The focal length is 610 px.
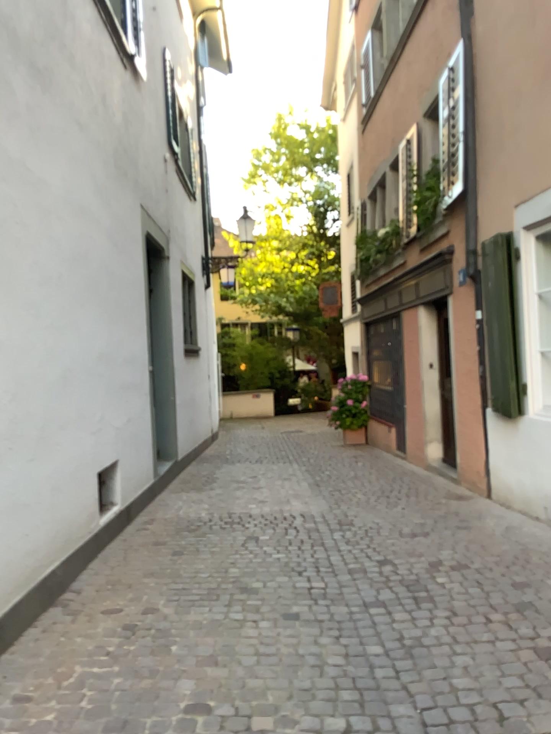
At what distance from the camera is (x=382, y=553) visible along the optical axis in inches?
165

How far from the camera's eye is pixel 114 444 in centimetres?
492

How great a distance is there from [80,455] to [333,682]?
2311 mm

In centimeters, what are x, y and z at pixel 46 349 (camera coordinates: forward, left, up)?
(351, 132, 5)

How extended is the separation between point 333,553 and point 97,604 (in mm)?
1635

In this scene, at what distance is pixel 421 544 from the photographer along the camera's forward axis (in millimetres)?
4332

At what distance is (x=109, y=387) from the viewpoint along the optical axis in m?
4.83

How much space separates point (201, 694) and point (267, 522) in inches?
104

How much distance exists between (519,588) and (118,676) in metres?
2.19

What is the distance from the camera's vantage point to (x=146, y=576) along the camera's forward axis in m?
3.74

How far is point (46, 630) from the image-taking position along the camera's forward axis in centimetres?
299

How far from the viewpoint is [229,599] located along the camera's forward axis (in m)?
3.38

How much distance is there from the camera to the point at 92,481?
170 inches

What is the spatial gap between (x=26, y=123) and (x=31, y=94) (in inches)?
10.0

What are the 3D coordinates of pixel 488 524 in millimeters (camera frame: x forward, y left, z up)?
(4789, -1689, -1312)

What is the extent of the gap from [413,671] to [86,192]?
383cm

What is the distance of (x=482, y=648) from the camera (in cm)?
272

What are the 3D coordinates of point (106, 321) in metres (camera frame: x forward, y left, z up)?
(4.84, 1.34, 0.30)
